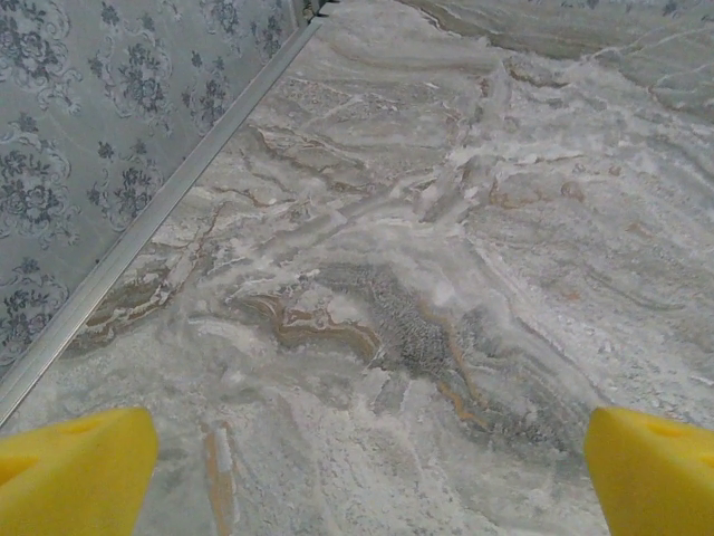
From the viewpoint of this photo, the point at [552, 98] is 31.7 cm away.
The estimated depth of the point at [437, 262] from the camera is 24.7 cm.
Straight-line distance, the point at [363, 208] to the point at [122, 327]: 15.4 cm.
